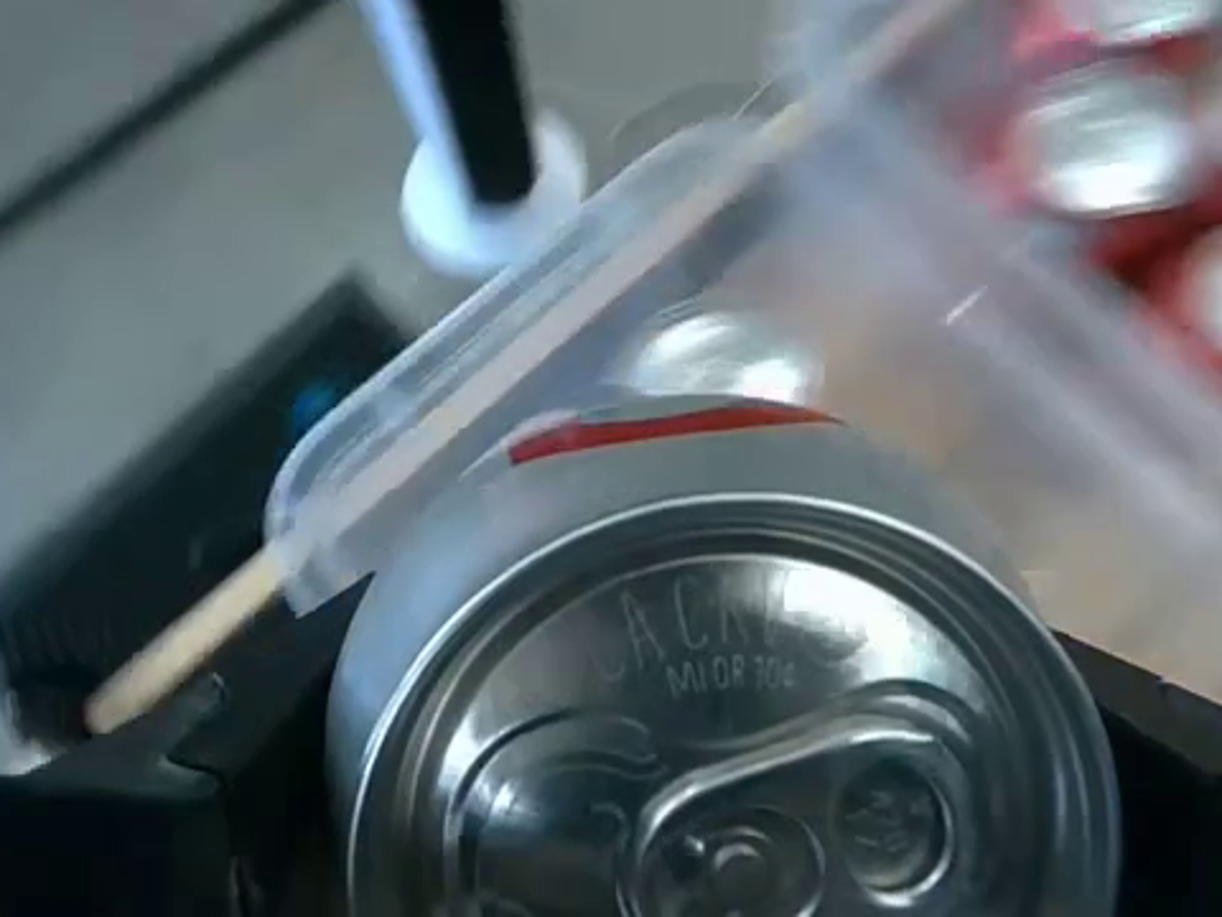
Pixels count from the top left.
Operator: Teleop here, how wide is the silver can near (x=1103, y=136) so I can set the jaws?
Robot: Roughly 2.4 inches.
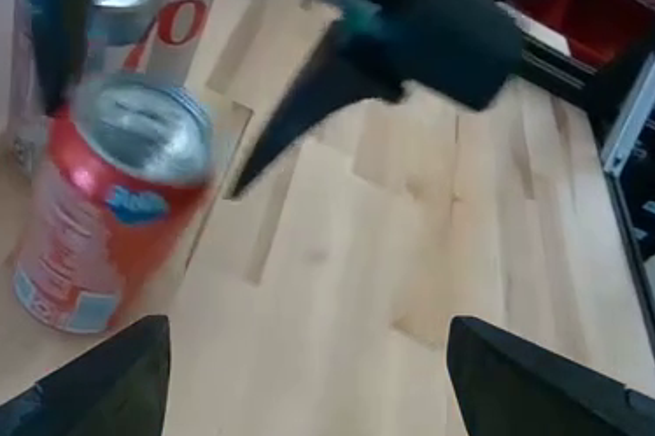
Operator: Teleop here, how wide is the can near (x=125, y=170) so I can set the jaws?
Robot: Roughly 2.3 inches.
